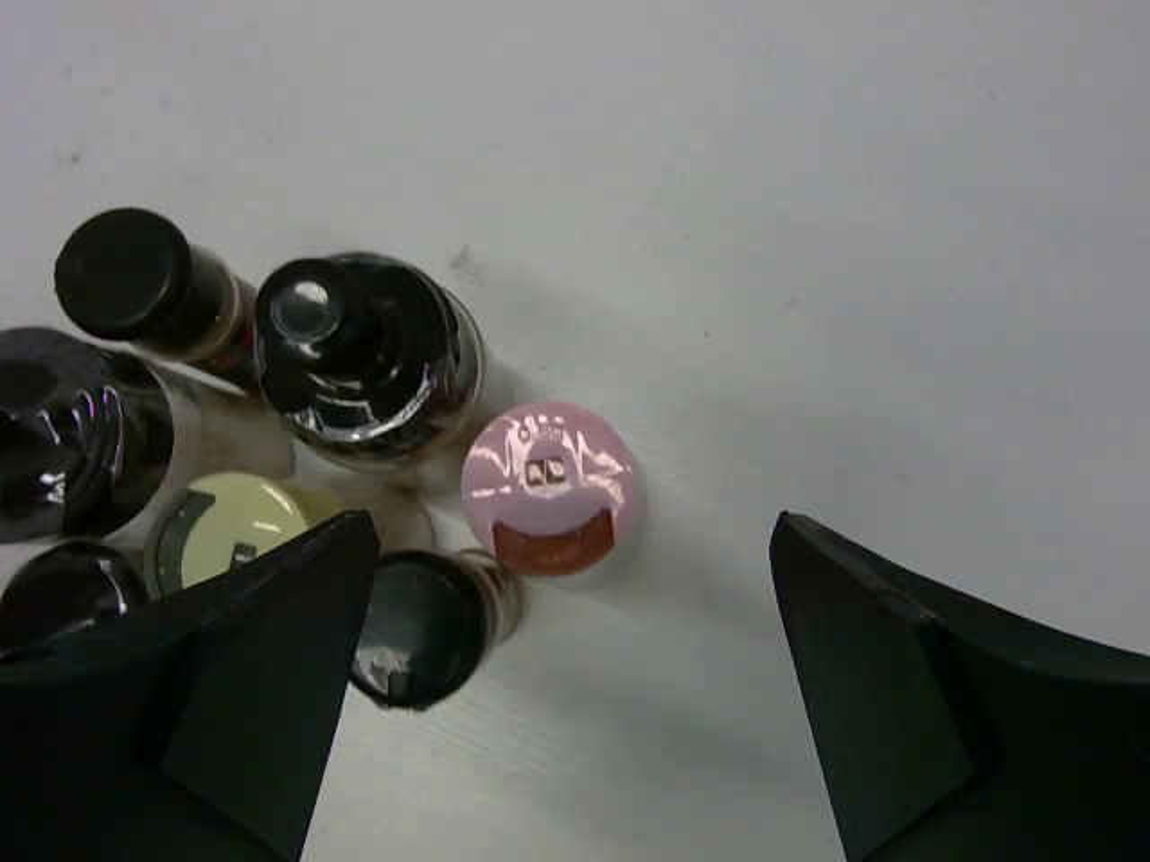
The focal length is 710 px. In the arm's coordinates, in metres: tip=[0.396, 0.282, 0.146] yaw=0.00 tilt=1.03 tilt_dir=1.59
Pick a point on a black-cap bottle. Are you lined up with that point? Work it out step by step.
Black-cap bottle: pixel (105, 431)
Spot straight below the gripper: (576, 531)
Offset right in the image: about -0.128 m
Offset up in the image: about 0.027 m
Image right, in the arm's axes = (cos(yaw), sin(yaw)) = (cos(0.00), sin(0.00)) = (1.000, 0.000)
Image up, in the arm's axes = (-sin(yaw), cos(yaw)) = (0.000, 1.000)
Move = offset right * image right + offset up * image up = -0.128 * (1.000, 0.000) + 0.027 * (0.000, 1.000) = (-0.128, 0.027) m
Goal = tip + move = (0.396, 0.282) + (-0.128, 0.027) = (0.268, 0.309) m
Distance to move = sqrt((-0.128)^2 + 0.027^2) = 0.131 m
Lined up (within 0.02 m)? 0.131 >= 0.02, so no
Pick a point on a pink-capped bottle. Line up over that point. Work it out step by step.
Pink-capped bottle: pixel (548, 471)
Spot straight below the gripper: (576, 531)
Offset right in the image: about -0.007 m
Offset up in the image: about 0.016 m
Image right, in the arm's axes = (cos(yaw), sin(yaw)) = (cos(0.00), sin(0.00)) = (1.000, 0.000)
Image up, in the arm's axes = (-sin(yaw), cos(yaw)) = (0.000, 1.000)
Move = offset right * image right + offset up * image up = -0.007 * (1.000, 0.000) + 0.016 * (0.000, 1.000) = (-0.007, 0.016) m
Goal = tip + move = (0.396, 0.282) + (-0.007, 0.016) = (0.389, 0.298) m
Distance to move = sqrt((-0.007)^2 + 0.016^2) = 0.017 m
Already lined up (within 0.02 m)? 0.017 < 0.02, so yes
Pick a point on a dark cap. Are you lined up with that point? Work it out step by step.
Dark cap: pixel (424, 636)
Spot straight below the gripper: (576, 531)
Offset right in the image: about -0.039 m
Offset up in the image: about -0.027 m
Image right, in the arm's axes = (cos(yaw), sin(yaw)) = (cos(0.00), sin(0.00)) = (1.000, 0.000)
Image up, in the arm's axes = (-sin(yaw), cos(yaw)) = (0.000, 1.000)
Move = offset right * image right + offset up * image up = -0.039 * (1.000, 0.000) + (-0.027) * (0.000, 1.000) = (-0.039, -0.027) m
Goal = tip + move = (0.396, 0.282) + (-0.039, -0.027) = (0.357, 0.255) m
Distance to move = sqrt((-0.039)^2 + (-0.027)^2) = 0.047 m
Lined up (within 0.02 m)? 0.047 >= 0.02, so no
